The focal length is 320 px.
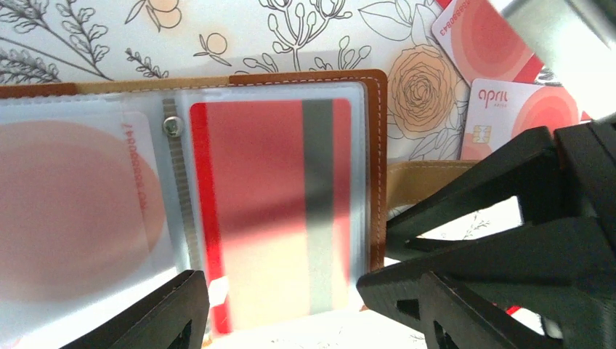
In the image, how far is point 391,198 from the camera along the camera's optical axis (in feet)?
0.481

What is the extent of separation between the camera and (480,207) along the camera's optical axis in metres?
0.120

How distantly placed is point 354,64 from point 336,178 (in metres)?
0.047

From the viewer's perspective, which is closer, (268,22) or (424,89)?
(268,22)

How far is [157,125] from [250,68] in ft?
0.125

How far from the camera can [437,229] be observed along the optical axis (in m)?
0.163

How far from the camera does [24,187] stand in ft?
0.274

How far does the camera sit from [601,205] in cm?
7.6

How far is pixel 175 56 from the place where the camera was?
103 mm

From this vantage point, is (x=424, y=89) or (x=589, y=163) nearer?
(x=589, y=163)

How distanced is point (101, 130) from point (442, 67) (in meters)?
0.136

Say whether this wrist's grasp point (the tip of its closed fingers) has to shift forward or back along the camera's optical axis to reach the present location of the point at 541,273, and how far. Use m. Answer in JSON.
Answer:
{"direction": "back", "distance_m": 0.024}

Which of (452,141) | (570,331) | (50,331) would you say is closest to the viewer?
(570,331)

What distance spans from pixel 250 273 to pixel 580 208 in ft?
0.356

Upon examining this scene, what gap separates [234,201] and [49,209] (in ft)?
0.169

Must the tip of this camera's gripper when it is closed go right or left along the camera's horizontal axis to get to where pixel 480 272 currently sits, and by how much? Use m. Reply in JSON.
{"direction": "right", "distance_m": 0.044}

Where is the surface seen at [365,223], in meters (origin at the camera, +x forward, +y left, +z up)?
(0.126, -0.023, -0.020)

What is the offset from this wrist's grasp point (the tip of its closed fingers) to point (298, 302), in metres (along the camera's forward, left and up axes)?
(0.030, 0.006, -0.017)

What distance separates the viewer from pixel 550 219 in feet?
0.378

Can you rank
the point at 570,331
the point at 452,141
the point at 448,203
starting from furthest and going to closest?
the point at 452,141, the point at 448,203, the point at 570,331

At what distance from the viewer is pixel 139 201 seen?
96 millimetres

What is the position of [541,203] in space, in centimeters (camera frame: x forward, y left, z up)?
(11.3, -8.4, -1.1)

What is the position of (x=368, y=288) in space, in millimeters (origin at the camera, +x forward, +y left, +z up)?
(119, -22, -43)

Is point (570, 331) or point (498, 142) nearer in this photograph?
point (570, 331)

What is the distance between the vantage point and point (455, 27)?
0.138 metres

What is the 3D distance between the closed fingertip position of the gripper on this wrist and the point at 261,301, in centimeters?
3.5
